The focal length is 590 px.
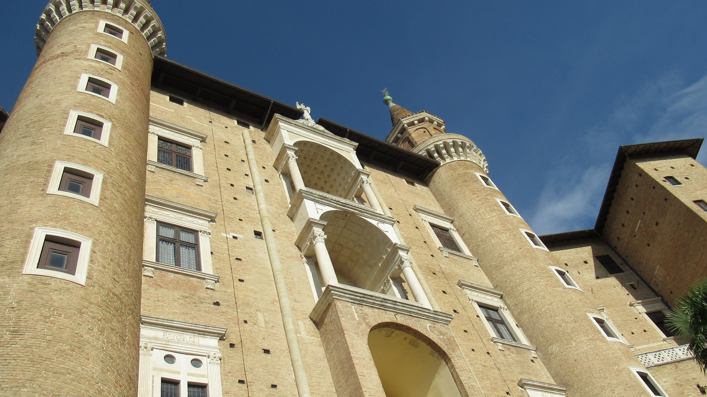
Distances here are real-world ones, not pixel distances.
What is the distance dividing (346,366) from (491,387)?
5.54 m

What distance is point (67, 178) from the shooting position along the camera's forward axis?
12323 mm

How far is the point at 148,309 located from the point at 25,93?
790cm

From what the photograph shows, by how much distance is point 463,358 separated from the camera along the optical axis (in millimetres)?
14707

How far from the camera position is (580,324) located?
19018 millimetres

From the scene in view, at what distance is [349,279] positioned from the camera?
19.9 metres

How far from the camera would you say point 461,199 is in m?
25.5

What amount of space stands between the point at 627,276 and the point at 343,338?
20.8m

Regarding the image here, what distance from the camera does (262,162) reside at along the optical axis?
797 inches

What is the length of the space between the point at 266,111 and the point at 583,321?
1390 cm

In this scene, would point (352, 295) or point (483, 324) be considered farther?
point (483, 324)

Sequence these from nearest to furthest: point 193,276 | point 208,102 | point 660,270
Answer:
point 193,276, point 208,102, point 660,270

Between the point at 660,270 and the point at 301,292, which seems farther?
the point at 660,270

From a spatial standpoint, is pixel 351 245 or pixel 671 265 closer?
pixel 351 245

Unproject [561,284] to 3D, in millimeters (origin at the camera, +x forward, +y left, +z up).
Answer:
(20728, -7360, -3042)

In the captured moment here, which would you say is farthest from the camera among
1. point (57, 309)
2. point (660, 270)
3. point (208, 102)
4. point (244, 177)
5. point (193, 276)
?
point (660, 270)

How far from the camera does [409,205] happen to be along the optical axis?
24.6 meters

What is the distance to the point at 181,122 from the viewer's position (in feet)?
66.7

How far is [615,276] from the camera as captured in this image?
28.8 metres

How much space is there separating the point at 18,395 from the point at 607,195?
29165 millimetres

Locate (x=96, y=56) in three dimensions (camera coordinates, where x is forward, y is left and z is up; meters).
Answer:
(18.20, 7.91, 4.37)

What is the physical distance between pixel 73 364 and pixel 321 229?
874 cm

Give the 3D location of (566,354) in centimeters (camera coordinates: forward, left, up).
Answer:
(1840, -670, -490)
